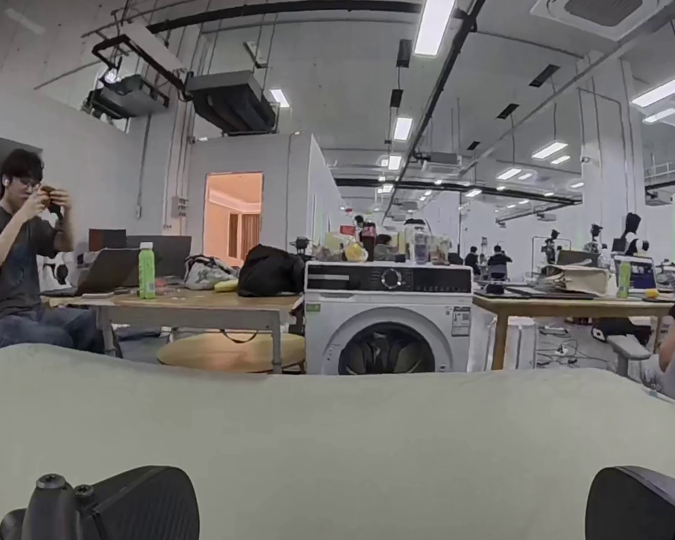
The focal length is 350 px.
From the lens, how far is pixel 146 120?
537.7cm

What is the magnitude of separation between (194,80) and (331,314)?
16.829 feet

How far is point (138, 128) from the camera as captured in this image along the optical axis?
535.7cm

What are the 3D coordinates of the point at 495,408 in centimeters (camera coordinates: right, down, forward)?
(31.2, 27.7, 61.0)

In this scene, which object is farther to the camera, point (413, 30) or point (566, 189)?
point (566, 189)

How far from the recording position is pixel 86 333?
3.939 ft

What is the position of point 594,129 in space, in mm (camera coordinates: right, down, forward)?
(4586, -2760, 4901)

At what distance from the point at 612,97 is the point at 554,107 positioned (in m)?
1.376

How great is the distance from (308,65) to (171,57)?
3530 millimetres

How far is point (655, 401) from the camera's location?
519mm

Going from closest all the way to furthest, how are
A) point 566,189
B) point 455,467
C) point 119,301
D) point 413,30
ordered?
point 455,467 < point 119,301 < point 413,30 < point 566,189

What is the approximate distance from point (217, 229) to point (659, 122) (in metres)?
9.384

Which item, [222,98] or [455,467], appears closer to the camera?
[455,467]

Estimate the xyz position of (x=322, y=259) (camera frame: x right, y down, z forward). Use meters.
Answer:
(-0.055, -0.039, 1.296)

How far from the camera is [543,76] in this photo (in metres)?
5.837

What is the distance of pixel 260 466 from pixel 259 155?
6202 mm

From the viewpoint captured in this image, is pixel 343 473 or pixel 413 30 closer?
pixel 343 473

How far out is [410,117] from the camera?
6.162m

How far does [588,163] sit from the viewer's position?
16.899 ft

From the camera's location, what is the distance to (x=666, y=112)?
4.378 m

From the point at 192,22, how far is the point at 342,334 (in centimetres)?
426.9

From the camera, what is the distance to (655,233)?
14.748ft

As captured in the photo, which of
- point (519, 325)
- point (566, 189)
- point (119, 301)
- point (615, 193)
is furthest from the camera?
point (566, 189)
